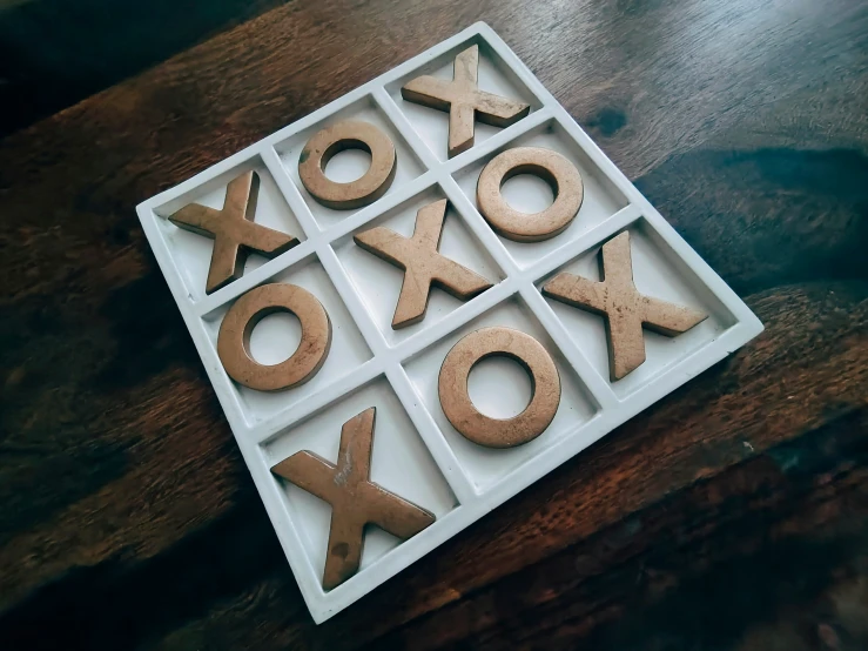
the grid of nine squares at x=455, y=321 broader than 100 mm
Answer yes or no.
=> Yes
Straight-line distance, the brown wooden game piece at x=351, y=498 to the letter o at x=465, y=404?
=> It's about 57 mm.
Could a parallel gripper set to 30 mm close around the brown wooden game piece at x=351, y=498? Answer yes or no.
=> No
